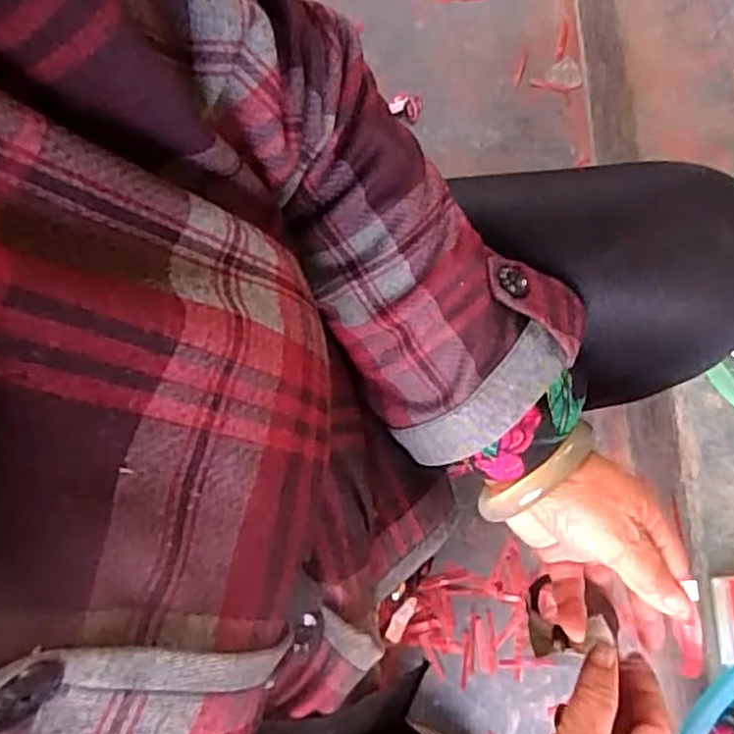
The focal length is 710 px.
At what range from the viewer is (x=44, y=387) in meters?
0.182

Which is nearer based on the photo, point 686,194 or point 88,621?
point 88,621

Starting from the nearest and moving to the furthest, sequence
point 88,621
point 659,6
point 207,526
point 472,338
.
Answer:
1. point 88,621
2. point 207,526
3. point 472,338
4. point 659,6

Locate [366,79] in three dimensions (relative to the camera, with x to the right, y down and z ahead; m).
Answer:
(0.001, -0.136, 0.320)

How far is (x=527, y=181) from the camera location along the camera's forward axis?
40.9cm

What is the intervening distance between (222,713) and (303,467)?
73 millimetres

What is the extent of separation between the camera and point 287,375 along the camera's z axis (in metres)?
0.243

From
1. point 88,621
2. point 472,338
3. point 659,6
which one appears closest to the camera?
point 88,621

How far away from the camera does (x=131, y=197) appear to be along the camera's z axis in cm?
20.0

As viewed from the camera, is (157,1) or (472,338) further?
(472,338)

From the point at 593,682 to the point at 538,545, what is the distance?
0.238 ft

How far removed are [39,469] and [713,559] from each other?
541mm

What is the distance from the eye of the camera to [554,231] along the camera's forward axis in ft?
1.260

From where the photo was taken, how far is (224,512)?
0.226 m

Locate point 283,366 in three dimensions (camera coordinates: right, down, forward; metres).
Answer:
(-0.026, -0.002, 0.242)

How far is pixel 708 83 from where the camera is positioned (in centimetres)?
61.5

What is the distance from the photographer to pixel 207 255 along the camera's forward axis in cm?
22.9

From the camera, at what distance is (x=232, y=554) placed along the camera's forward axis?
228 millimetres

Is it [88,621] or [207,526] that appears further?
[207,526]

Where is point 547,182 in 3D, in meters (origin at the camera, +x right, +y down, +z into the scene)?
(0.110, -0.113, 0.403)

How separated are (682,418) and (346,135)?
16.53 inches

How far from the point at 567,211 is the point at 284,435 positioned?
0.232 metres

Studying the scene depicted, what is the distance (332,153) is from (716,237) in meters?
0.203
